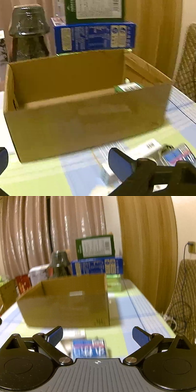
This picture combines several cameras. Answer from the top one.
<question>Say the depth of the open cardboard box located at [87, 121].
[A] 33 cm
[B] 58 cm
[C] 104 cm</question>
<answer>A</answer>
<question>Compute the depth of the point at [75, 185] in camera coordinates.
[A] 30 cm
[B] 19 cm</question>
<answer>A</answer>
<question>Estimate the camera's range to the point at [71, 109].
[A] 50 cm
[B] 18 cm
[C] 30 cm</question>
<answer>C</answer>
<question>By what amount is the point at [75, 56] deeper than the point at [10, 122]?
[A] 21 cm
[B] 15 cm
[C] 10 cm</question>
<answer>A</answer>
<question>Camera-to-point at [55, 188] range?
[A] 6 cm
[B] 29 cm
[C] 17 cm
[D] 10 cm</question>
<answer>B</answer>
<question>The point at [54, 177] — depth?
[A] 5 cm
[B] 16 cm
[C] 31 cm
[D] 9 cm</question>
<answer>C</answer>
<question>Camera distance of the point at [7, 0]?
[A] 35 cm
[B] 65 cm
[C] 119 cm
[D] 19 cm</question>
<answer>C</answer>
